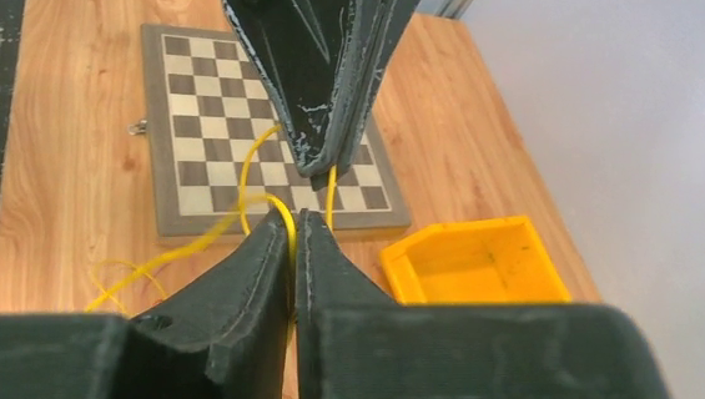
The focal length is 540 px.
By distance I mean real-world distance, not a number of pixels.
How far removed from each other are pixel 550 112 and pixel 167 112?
0.552 meters

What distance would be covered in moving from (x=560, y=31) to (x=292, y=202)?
497 mm

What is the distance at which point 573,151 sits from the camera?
77.8cm

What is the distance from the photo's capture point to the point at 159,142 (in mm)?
546

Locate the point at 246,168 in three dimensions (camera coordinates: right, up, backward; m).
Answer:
(-0.114, 0.033, -0.567)

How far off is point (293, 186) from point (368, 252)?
114mm

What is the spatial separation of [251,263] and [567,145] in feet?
2.504

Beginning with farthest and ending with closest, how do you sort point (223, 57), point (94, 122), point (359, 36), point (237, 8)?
point (223, 57) → point (94, 122) → point (237, 8) → point (359, 36)

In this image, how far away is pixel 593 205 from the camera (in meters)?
0.750

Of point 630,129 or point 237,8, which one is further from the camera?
point 630,129

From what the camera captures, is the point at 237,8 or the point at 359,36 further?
the point at 237,8

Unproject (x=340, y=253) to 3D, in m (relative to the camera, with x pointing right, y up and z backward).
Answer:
(-0.003, -0.011, -0.109)

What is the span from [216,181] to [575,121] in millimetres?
516

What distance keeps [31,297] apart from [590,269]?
0.671 metres

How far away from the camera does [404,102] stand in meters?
0.784

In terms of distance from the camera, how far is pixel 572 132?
777 mm

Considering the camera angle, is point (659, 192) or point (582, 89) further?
point (582, 89)

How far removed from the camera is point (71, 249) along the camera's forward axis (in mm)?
477

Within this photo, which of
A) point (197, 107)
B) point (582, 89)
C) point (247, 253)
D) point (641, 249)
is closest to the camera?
point (247, 253)

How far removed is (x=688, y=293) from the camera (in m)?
0.645

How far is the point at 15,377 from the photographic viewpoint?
0.103 feet

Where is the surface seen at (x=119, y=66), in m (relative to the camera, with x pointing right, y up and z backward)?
(-0.275, 0.156, -0.603)

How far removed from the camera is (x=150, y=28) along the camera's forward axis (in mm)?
622
